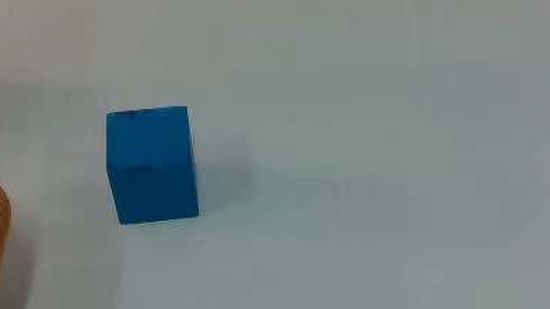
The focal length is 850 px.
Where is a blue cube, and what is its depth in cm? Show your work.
Position in the image: (153, 164)
Edges: (145, 109), (156, 221)
Size in the image = √((156 − 145)² + (221 − 109)²) = 113 px
Physical size ≈ 6.9 cm
Depth = focal length × physical size ÷ size in the image = 850 × 6.9 ÷ 113 = 51.9 cm
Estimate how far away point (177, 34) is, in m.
0.657
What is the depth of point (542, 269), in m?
0.493
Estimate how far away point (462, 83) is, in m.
0.605
